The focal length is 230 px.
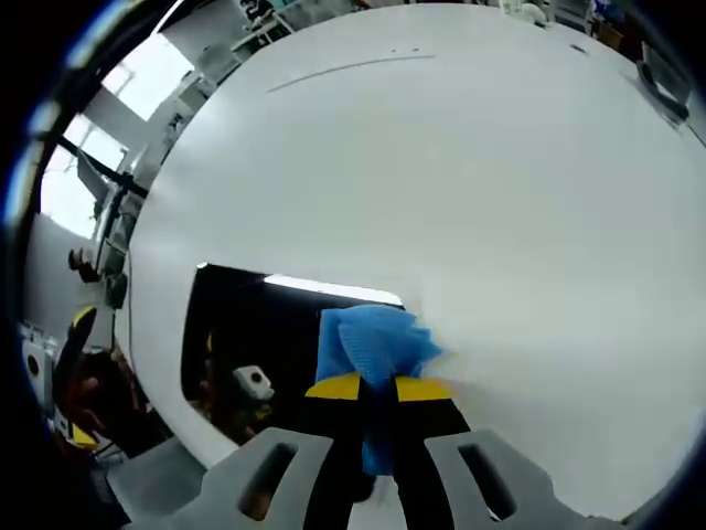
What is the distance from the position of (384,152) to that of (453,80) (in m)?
0.147

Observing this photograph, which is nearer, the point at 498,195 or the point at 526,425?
the point at 526,425

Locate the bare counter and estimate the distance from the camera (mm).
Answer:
(496, 199), 140 mm

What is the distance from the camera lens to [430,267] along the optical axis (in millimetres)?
142

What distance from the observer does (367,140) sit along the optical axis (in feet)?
0.619

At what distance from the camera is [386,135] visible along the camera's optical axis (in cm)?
18.5

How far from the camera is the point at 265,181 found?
0.707ft

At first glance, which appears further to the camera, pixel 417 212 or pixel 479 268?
pixel 417 212

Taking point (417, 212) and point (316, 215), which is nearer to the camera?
point (417, 212)

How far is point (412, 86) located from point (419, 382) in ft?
0.914

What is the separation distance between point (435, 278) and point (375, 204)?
69 millimetres

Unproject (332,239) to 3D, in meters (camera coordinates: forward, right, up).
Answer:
(0.169, -0.025, 0.022)

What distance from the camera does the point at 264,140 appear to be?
24.5cm

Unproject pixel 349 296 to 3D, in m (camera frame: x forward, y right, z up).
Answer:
(0.148, -0.011, -0.017)

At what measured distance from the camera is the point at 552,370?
0.328ft

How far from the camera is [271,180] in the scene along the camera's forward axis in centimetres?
21.2

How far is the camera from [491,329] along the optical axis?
0.396ft

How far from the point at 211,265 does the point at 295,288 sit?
0.117 m

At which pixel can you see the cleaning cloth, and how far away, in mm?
[370, 345], 105 mm

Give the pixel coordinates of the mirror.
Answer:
(259, 342)
